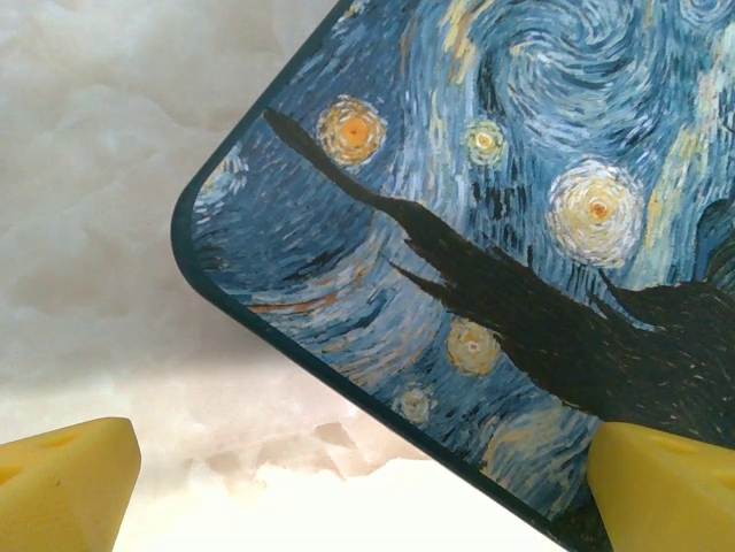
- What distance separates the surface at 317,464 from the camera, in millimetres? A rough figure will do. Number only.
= 153
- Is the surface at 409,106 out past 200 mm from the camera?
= no
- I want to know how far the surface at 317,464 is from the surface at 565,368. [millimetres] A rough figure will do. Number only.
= 93
